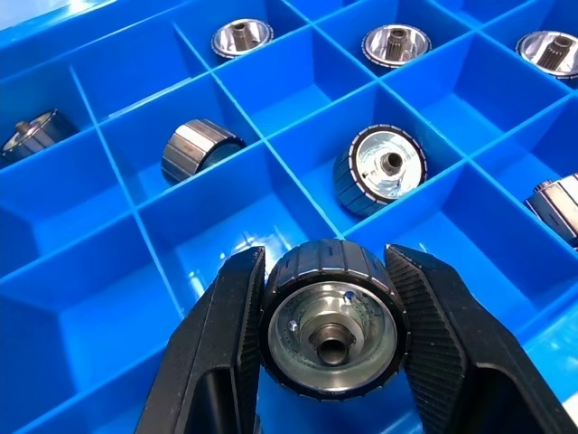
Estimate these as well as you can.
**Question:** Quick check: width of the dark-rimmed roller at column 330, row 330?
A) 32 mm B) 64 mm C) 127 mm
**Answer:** A

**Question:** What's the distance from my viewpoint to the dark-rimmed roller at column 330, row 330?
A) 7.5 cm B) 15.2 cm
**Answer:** A

